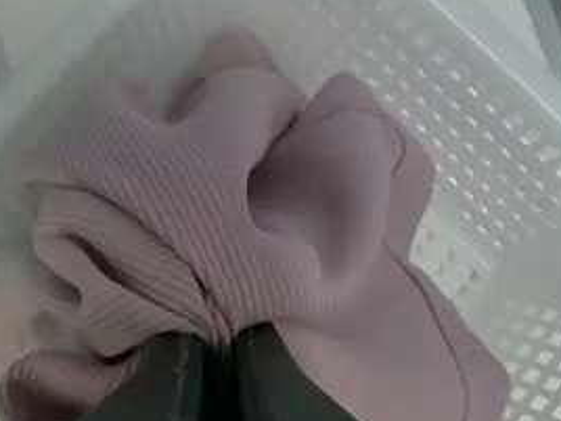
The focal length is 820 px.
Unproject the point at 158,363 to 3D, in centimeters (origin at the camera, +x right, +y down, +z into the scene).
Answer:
(-1.7, 2.1, 11.2)

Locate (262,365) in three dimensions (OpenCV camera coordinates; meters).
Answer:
(-0.003, 0.021, 0.114)

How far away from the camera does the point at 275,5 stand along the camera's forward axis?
1.258 feet

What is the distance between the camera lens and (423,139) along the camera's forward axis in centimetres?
39.9

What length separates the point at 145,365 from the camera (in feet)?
0.370

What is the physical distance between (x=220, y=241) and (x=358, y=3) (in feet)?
0.806

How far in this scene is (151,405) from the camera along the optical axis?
0.096 m

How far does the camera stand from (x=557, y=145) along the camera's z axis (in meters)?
0.351

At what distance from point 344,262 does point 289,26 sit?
261 millimetres

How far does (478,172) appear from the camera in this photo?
1.295 ft

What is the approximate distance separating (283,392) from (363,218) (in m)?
0.060

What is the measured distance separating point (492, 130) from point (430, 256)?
88 millimetres

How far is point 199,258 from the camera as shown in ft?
0.436

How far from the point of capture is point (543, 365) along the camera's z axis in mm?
376

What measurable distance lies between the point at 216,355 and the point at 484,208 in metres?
0.304

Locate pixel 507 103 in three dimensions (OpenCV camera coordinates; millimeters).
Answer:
(95, -45, 351)

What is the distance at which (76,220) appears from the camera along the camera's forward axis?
139 mm
